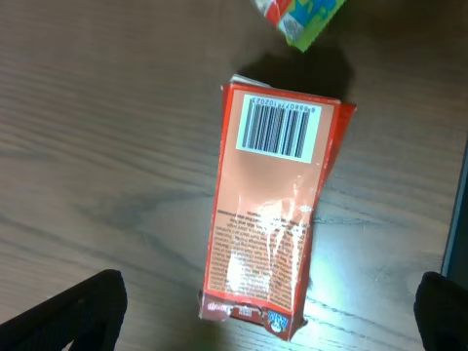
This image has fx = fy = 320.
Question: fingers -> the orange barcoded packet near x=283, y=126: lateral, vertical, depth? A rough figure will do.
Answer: Right by 1 cm, up by 2 cm, forward by 8 cm

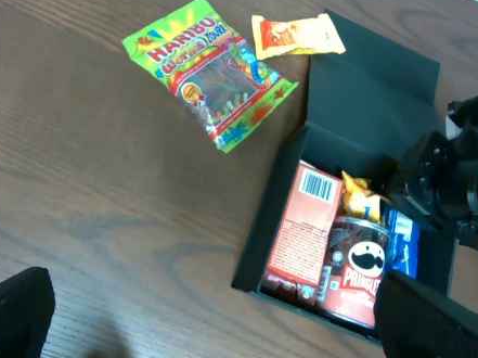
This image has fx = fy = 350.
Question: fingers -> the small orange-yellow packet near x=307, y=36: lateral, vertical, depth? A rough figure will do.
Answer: Right by 13 cm, up by 2 cm, forward by 43 cm

